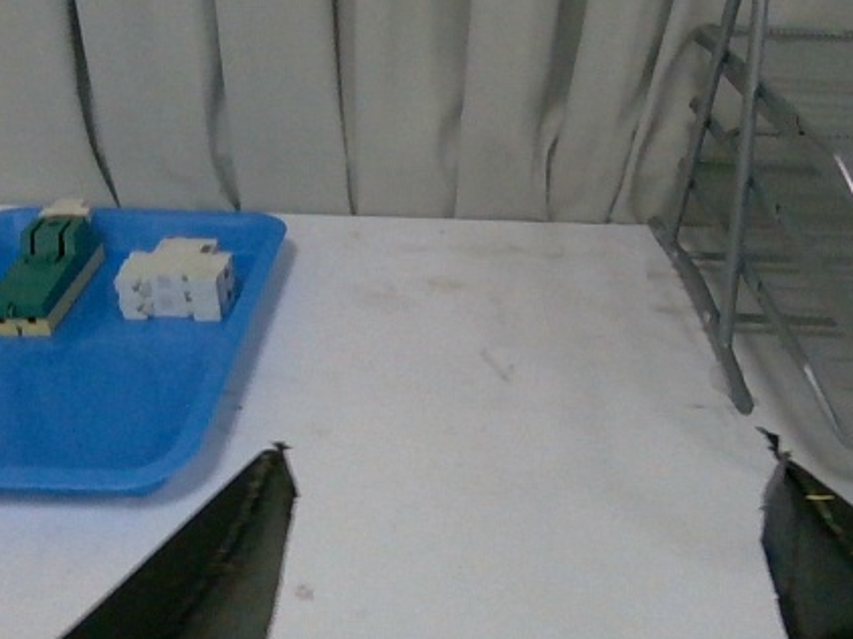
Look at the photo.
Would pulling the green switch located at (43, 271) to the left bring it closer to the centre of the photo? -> no
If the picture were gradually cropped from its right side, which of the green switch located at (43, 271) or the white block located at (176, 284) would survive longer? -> the green switch
